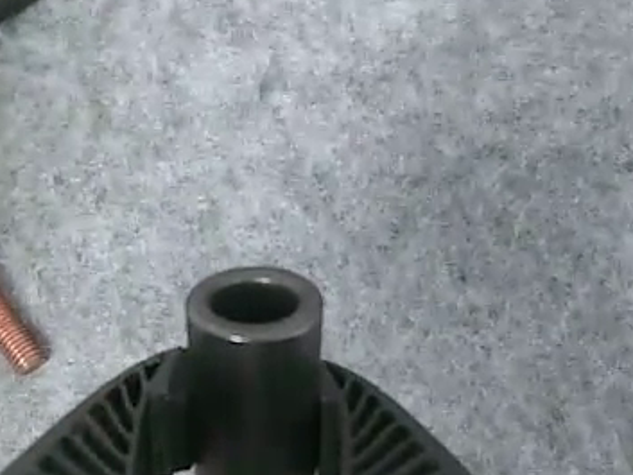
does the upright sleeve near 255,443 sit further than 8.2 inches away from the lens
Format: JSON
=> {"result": false}
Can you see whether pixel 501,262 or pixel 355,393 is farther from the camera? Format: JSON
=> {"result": "pixel 501,262"}
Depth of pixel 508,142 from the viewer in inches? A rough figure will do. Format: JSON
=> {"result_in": 9}
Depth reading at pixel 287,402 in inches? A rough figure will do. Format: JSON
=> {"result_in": 5}
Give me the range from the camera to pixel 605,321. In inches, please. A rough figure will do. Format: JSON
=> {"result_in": 9}
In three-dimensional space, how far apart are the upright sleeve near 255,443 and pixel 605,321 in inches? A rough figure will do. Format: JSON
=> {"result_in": 5}
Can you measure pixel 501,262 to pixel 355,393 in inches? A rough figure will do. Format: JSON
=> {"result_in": 5}
